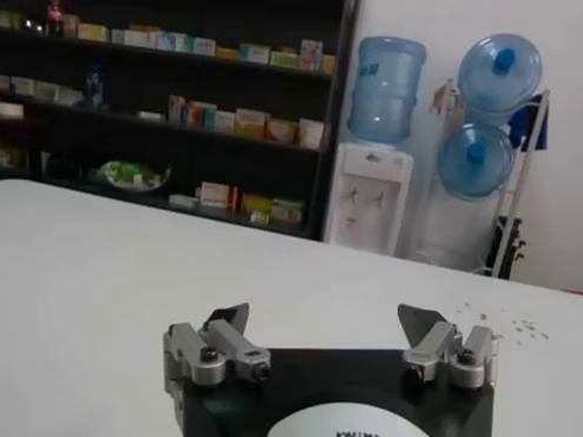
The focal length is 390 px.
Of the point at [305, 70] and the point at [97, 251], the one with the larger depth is the point at [305, 70].
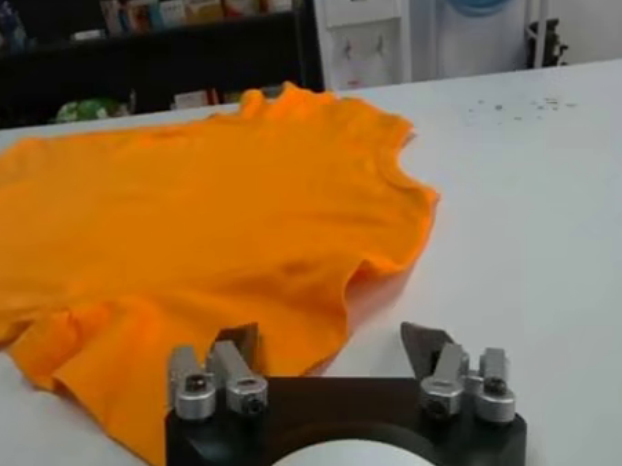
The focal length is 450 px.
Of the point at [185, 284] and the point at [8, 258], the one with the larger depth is the point at [8, 258].
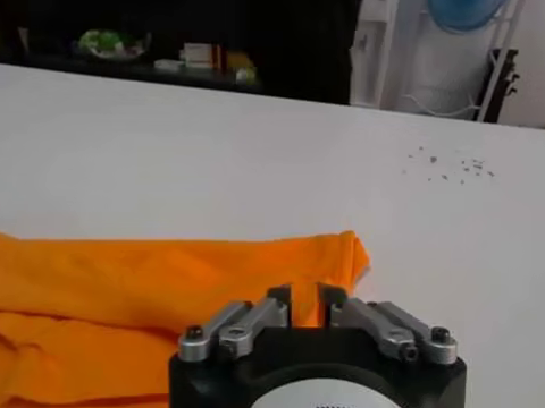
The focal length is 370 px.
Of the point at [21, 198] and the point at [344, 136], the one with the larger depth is the point at [344, 136].
